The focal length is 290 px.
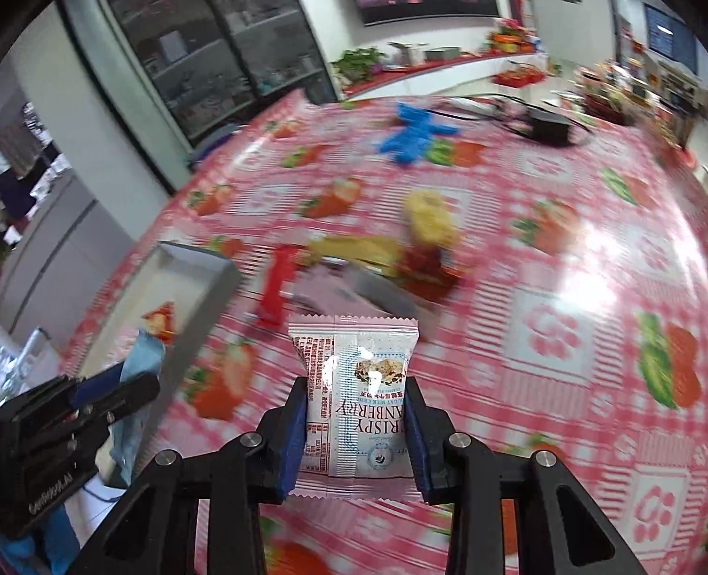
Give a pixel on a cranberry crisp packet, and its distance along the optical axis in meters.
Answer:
(355, 403), 0.098 meters

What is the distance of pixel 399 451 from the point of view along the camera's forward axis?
3.63 inches

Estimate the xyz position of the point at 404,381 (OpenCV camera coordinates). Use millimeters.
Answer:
(19, 35, 104)

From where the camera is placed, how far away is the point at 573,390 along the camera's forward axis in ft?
0.478

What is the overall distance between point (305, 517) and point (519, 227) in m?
0.300

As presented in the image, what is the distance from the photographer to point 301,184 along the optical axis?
39.4 centimetres

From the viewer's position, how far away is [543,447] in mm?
133

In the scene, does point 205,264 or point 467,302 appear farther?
point 205,264

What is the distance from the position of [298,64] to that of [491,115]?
1474 millimetres

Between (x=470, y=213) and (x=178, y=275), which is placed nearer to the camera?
(x=470, y=213)

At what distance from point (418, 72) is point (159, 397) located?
91.04 inches

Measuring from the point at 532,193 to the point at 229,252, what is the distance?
0.364 m

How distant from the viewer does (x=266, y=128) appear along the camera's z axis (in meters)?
0.537

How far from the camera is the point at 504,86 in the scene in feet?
6.246

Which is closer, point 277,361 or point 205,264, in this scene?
point 277,361

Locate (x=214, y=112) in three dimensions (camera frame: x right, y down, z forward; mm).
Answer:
(-753, -969, 1242)

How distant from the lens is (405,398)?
0.326 ft

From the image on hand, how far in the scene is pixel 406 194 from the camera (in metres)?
0.312
